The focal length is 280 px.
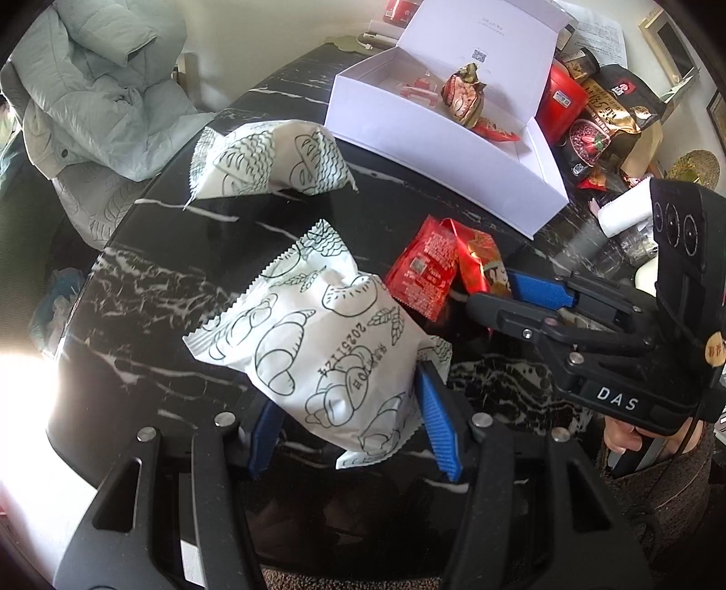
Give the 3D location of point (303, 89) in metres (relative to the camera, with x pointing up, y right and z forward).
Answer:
(0.231, -0.059, 0.256)

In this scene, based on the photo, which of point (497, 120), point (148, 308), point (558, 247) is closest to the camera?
point (148, 308)

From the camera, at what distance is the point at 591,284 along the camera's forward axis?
0.132 m

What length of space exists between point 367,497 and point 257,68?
2.774 feet

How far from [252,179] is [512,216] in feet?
0.711

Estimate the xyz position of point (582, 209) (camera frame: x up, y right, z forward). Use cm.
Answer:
(12.9, 36.1, 31.8)

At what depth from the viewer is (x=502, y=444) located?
6.1 centimetres

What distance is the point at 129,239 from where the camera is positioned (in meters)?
0.137

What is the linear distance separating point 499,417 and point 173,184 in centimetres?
27.6

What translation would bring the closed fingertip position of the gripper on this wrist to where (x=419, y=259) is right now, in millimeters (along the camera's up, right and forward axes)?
(53, 37, 24)

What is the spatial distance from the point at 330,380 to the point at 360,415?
1.7 cm

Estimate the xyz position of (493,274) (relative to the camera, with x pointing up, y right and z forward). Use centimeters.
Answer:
(0.9, 8.0, 14.7)

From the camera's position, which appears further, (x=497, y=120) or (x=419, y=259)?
(x=497, y=120)

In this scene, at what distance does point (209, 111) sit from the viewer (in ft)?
2.153

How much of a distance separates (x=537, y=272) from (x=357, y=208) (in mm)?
170

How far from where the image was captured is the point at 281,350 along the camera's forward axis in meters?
0.091

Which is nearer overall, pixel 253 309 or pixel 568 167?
pixel 253 309

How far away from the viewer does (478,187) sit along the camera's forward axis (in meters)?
0.211

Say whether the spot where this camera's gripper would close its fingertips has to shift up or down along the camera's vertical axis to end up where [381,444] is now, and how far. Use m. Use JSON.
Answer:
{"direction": "down", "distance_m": 0.024}

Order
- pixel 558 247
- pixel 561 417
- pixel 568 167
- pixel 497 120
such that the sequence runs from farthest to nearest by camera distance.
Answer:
pixel 568 167
pixel 497 120
pixel 558 247
pixel 561 417

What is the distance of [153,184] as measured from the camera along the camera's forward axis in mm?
160

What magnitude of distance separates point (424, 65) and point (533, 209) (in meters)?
0.269

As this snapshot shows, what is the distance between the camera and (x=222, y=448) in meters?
0.061

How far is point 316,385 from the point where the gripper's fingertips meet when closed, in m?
0.042

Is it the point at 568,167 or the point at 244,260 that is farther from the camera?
the point at 568,167

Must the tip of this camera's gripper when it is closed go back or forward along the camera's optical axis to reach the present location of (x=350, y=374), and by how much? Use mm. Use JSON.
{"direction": "back", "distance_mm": 36}

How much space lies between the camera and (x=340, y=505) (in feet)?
0.353
